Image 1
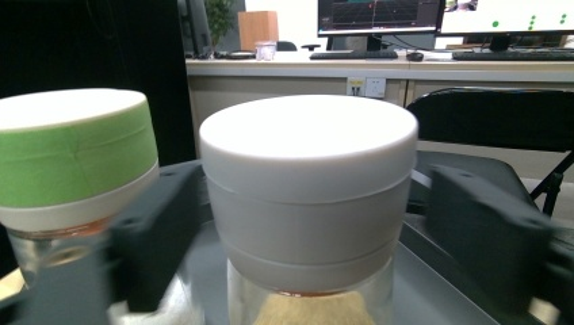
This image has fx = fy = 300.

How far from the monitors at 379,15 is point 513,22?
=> 0.60 m.
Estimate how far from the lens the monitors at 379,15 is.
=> 1.56 m.
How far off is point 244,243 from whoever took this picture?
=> 0.08 m.
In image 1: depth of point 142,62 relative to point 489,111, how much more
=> 0.57 m.
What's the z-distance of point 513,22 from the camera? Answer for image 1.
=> 1.31 m.
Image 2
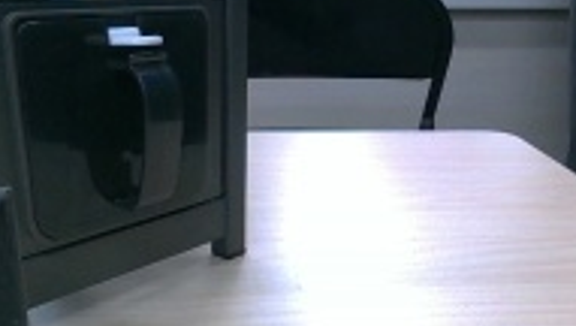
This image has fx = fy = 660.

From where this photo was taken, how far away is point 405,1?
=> 1.05 m.
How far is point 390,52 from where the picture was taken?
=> 1.10 m.
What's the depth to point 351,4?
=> 1.06 m.
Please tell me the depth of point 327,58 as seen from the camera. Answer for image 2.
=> 1.10 m.
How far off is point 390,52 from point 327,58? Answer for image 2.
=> 0.11 m.
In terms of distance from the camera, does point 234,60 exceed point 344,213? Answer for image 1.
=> Yes.
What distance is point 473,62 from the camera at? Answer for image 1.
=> 1.29 m.
